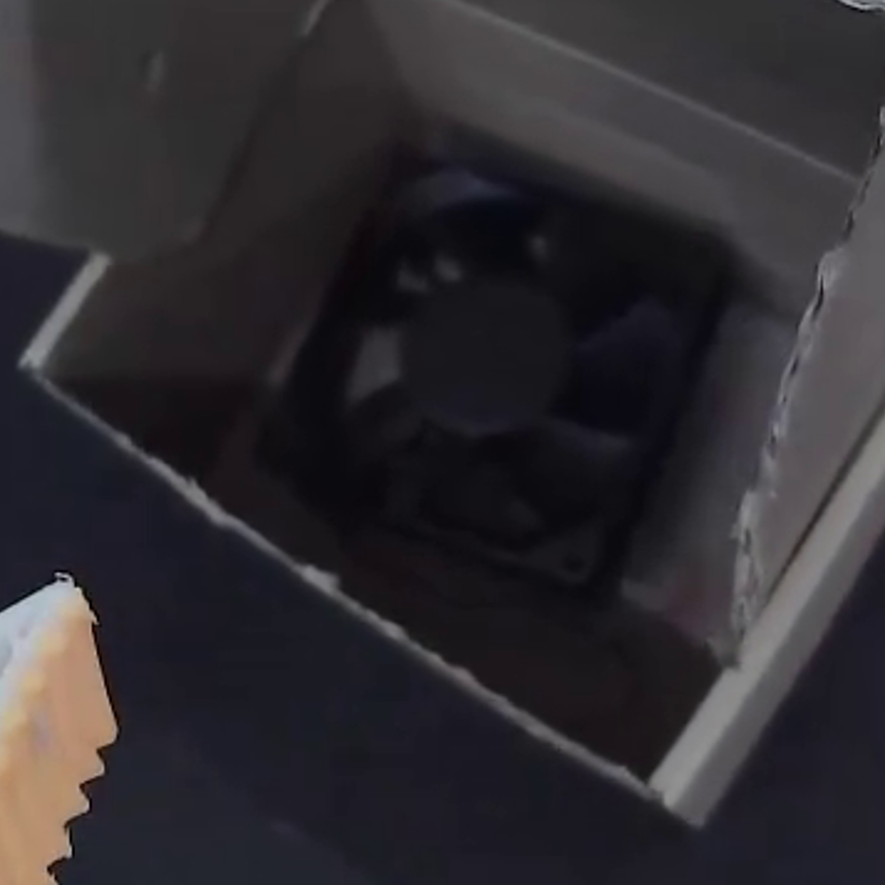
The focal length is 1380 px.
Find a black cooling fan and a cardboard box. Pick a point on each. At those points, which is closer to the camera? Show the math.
Black cooling fan: pixel (482, 397), depth ~ 34.1 cm
Cardboard box: pixel (246, 1), depth ~ 29.4 cm
Compare the depths: 29.4 < 34.1
Answer: cardboard box
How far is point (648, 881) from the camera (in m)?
0.320
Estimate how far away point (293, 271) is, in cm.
36.5
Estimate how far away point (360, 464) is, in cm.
35.9
